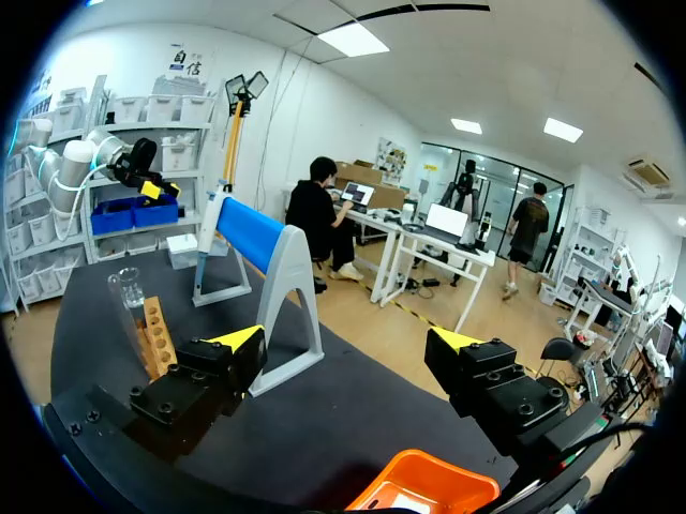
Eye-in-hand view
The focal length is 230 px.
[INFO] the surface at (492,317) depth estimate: 205 cm.
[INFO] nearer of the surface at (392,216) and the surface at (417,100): The surface at (392,216).
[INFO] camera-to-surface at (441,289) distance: 257 cm.
